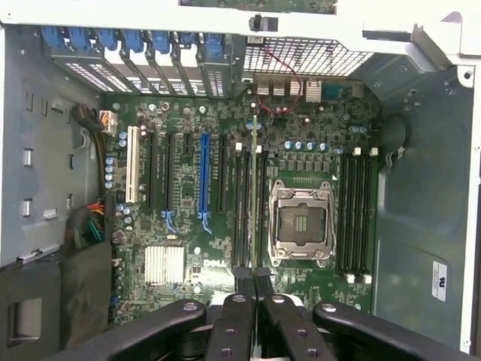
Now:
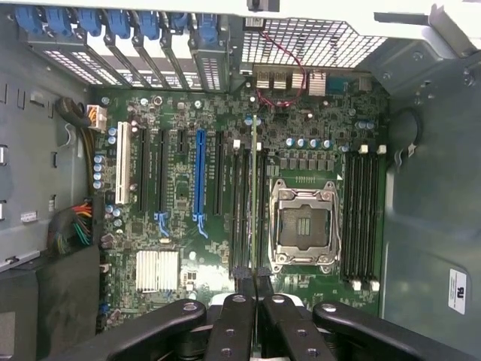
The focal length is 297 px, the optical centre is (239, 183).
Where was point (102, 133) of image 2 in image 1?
[113, 136]
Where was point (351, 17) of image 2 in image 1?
[341, 36]
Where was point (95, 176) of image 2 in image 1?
[107, 176]
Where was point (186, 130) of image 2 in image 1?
[191, 134]
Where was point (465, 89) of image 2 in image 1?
[446, 98]
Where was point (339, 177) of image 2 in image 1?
[334, 178]
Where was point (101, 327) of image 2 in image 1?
[112, 317]
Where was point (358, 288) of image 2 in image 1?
[351, 281]
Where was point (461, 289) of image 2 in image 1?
[443, 279]
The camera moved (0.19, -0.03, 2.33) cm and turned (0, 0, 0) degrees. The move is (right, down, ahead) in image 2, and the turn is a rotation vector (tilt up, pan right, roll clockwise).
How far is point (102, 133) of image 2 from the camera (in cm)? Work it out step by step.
Match in image 1: (113, 136)
Lens distortion: small
With the camera's turn undone = (113, 136) rotated by (0, 0, 0) degrees = (113, 136)
Disparity in x = 113 − 102 = 11 px
Pixels from centre = 113 − 239 = -126 px
Depth = (focal length × move right − pixels from centre × move ahead) / disparity = (297 × 0.19 − (-126) × 2.33) / 11 = (56.43 − (-293.58)) / 11 = 350.01 / 11 = 31.8 cm
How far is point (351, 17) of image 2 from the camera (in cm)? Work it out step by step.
Match in image 1: (341, 36)
Lens distortion: small
With the camera's turn undone = (341, 36) rotated by (0, 0, 0) degrees = (341, 36)
Disparity in y = 36 − 17 = 19 px
Pixels from centre = 36 − 183 = -147 px
Depth = (focal length × move down − pixels from centre × move ahead) / disparity = (297 × (-0.03) − (-147) × 2.33) / 19 = (-8.91 − (-342.51)) / 19 = 333.6 / 19 = 17.6 cm
